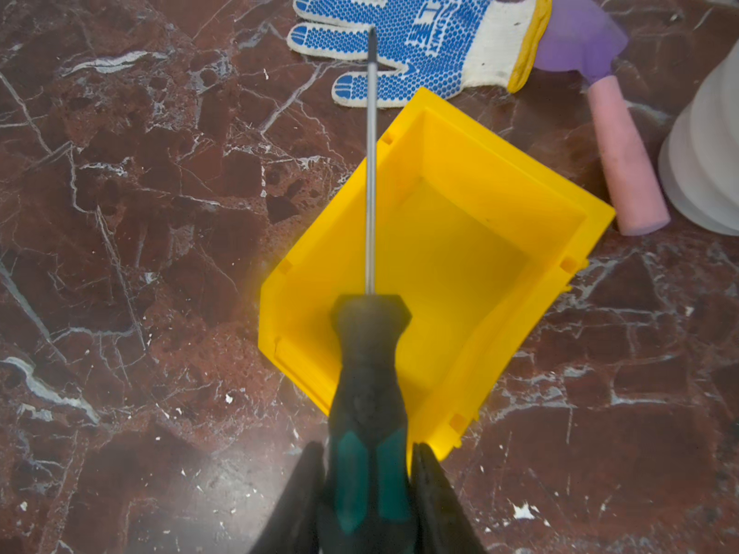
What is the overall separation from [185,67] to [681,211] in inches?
17.52

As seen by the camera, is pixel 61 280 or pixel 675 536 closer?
pixel 675 536

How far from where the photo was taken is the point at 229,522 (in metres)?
0.225

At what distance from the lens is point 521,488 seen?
205 mm

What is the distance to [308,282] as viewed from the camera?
0.662 ft

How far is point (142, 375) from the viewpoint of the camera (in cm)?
25.6

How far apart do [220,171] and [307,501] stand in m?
0.287

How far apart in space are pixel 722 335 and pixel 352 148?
0.954 feet

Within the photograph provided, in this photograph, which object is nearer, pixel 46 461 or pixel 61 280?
pixel 46 461

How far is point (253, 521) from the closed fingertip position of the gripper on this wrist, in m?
0.192

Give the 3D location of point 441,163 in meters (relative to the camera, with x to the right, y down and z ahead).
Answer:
(0.050, -0.074, 0.219)

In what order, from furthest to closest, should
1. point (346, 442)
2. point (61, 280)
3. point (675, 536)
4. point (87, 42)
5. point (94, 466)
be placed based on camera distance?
point (87, 42) > point (61, 280) > point (94, 466) > point (675, 536) > point (346, 442)

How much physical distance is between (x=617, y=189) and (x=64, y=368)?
1.507ft

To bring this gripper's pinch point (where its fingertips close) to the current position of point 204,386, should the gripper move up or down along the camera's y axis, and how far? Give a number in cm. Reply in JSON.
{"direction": "down", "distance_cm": 3.1}

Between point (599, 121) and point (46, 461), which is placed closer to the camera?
point (599, 121)

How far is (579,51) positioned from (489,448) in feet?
0.907

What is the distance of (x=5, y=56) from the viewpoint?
35.5 cm

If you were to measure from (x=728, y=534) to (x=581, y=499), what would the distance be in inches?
3.13

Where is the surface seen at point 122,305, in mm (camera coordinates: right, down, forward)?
(-219, 24, 272)

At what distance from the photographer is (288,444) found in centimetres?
23.0

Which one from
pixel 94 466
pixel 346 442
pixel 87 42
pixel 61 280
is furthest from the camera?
pixel 87 42

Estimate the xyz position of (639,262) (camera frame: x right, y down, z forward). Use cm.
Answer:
(19.1, -0.9, 22.2)

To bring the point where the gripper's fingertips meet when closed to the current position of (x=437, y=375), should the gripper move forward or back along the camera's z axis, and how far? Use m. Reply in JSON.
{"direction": "forward", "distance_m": 0.131}

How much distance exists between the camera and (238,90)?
11.79 inches

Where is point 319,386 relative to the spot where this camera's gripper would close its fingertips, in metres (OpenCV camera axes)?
(-0.031, 0.013, 0.100)

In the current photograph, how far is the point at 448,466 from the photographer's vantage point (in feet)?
0.701

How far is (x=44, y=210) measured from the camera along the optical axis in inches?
11.99
